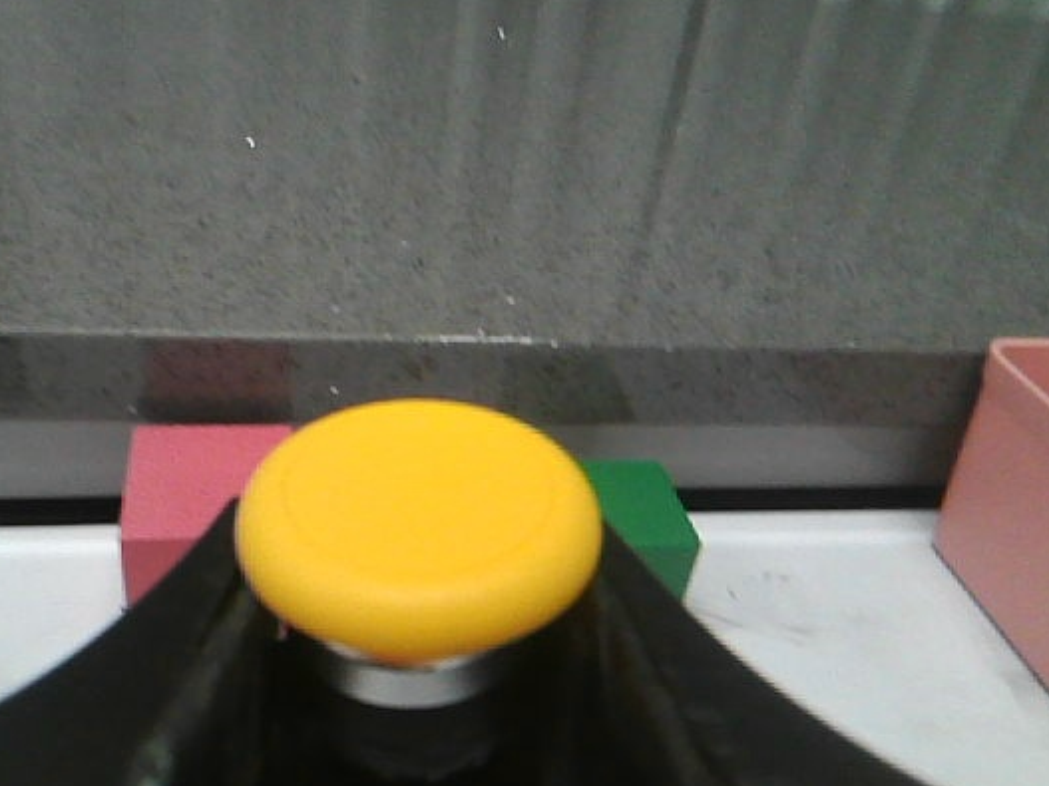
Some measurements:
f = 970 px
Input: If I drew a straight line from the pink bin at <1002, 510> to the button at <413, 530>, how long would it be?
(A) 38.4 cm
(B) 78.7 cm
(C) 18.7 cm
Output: A
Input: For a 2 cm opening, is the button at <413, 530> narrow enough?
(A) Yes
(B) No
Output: B
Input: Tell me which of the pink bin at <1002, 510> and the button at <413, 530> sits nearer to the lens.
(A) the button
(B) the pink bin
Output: A
